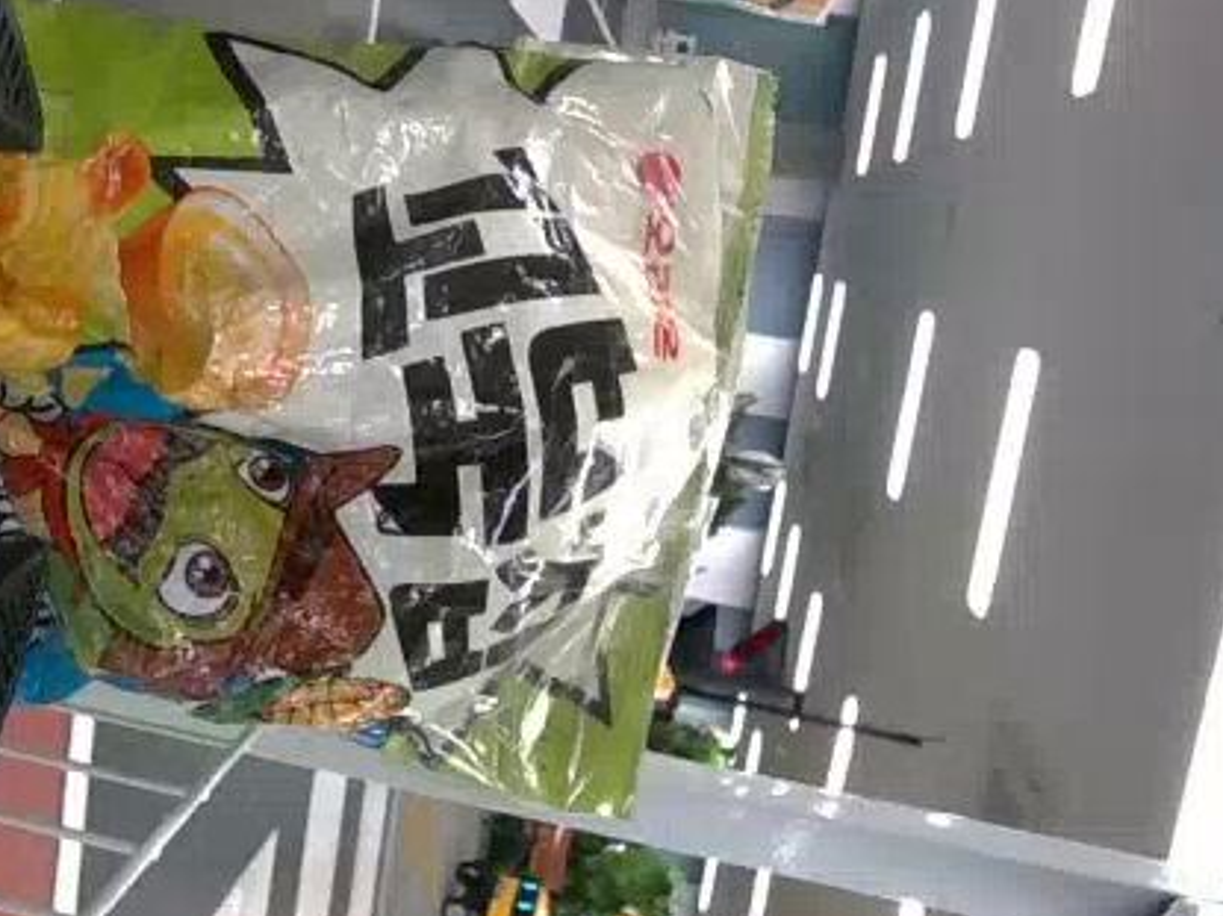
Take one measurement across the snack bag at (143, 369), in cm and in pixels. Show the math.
Actual size ≈ 12.3 cm
Edge pixels: (117, 677), (174, 26)
Apparent size = √((174 - 117)² + (677 - 26)²) = 653 px
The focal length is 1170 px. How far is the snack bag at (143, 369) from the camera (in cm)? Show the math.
Depth = focal length · actual size / apparent size = 1170 · 12.3 / 653 = 22.0 cm
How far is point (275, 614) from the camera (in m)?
0.21
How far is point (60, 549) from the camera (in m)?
0.21
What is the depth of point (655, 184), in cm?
24.1
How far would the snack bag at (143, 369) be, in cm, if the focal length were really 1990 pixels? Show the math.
Depth = focal length · actual size / apparent size = 1990 · 12.3 / 653 = 37.5 cm
